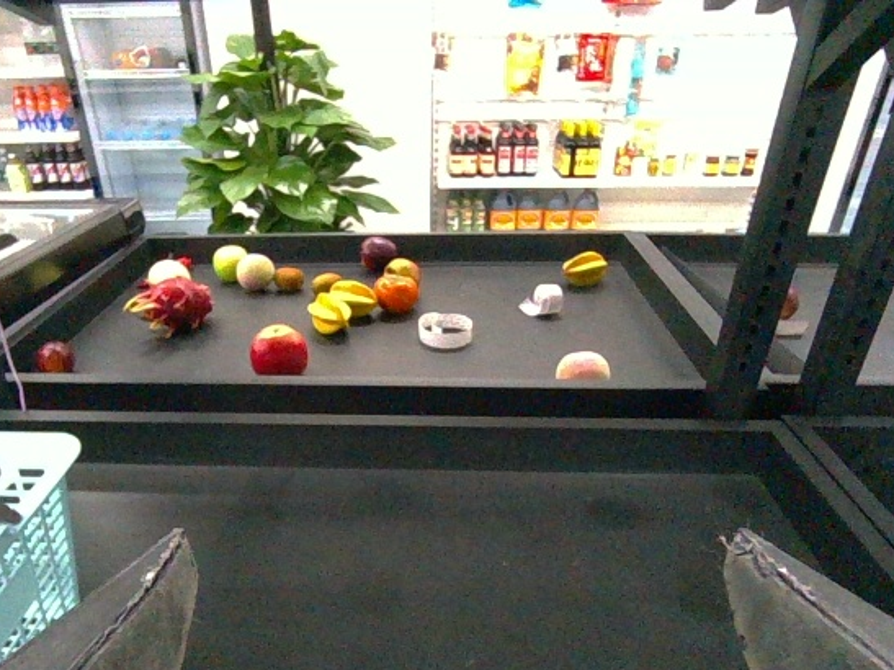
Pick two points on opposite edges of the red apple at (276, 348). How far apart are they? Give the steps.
Physical size ≈ 9.1 cm
Endpoints: (250, 348), (308, 348)
Apparent size = 308 − 250 = 58 px
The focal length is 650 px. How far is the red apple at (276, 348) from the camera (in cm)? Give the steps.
Distance = focal length × physical size ÷ apparent size = 650 × 9.1 ÷ 58 = 102.0 cm
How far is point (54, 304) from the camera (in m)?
1.200
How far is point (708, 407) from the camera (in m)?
0.851
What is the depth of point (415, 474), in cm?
83.8
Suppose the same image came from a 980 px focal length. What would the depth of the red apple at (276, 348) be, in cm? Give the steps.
Distance = focal length × physical size ÷ apparent size = 980 × 9.1 ÷ 58 = 153.8 cm
